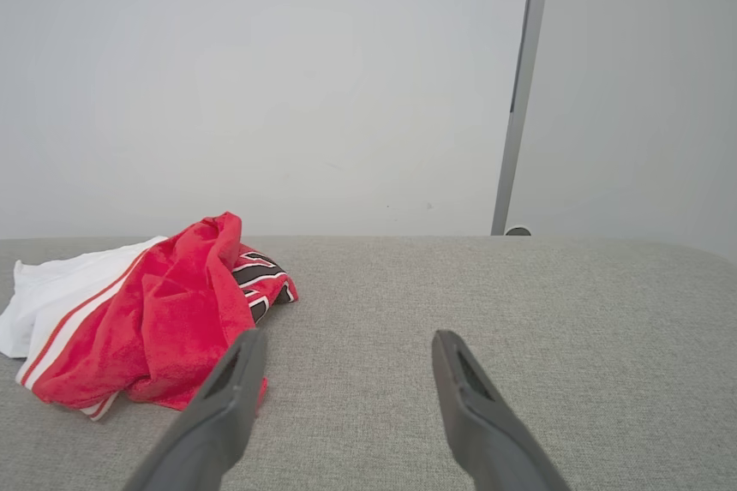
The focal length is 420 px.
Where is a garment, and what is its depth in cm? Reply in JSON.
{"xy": [125, 317], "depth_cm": 25.5}
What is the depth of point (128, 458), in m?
0.229
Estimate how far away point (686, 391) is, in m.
0.253
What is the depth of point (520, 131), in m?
0.623
